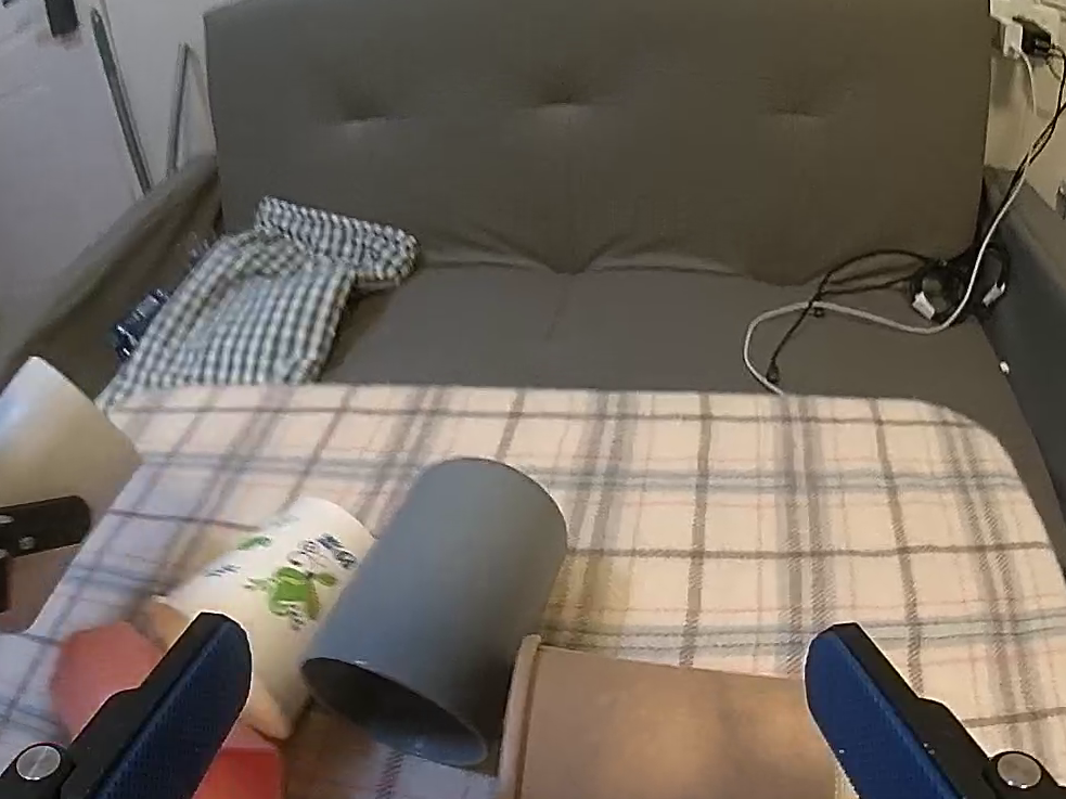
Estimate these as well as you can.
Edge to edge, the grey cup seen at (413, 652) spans 6 centimetres.
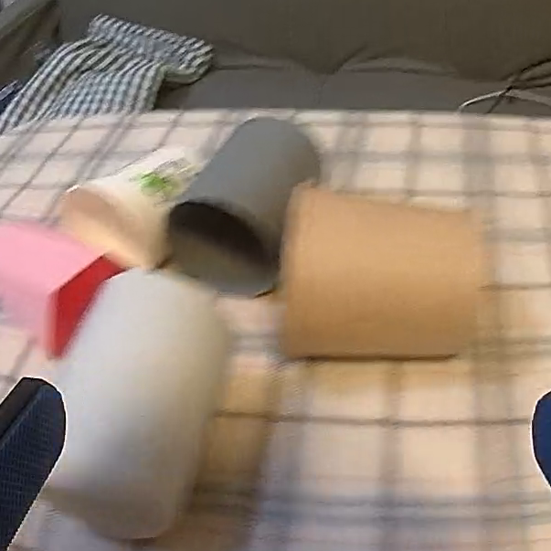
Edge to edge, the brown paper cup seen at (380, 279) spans 9 centimetres.
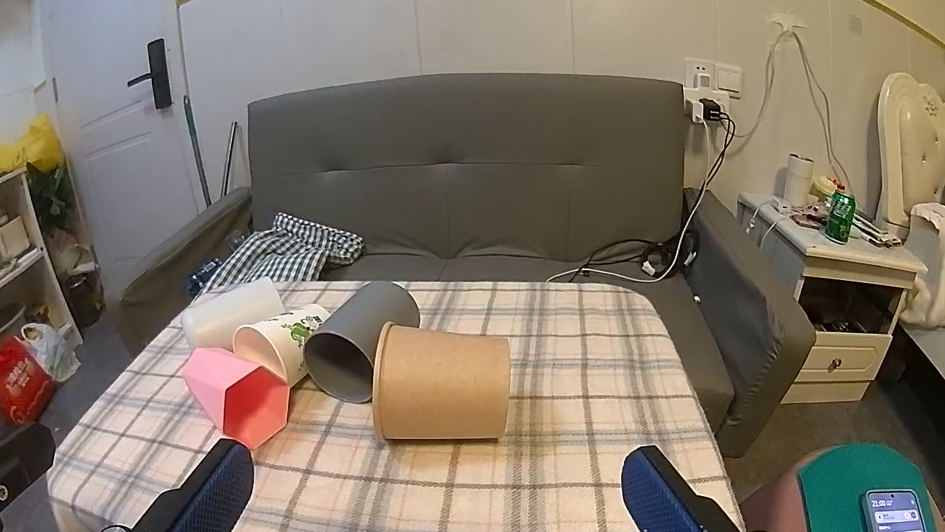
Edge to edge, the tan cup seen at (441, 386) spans 9 centimetres.
